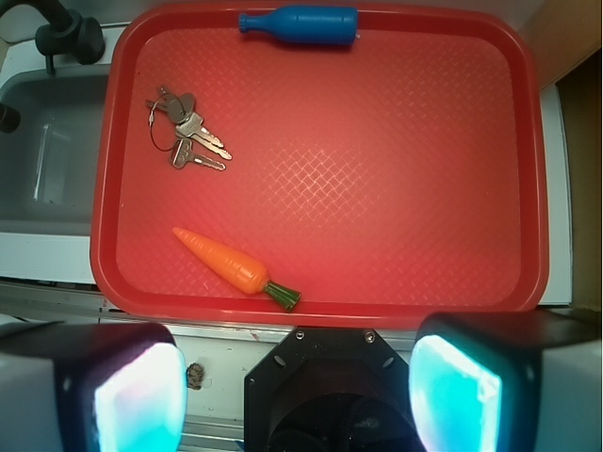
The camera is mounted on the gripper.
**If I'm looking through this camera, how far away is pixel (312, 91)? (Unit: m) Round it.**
0.30m

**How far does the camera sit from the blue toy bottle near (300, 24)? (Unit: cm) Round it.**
29cm

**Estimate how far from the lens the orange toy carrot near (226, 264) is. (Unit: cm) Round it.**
27cm

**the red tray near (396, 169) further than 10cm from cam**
yes

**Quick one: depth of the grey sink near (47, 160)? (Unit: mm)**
320mm

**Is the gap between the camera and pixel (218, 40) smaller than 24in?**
yes

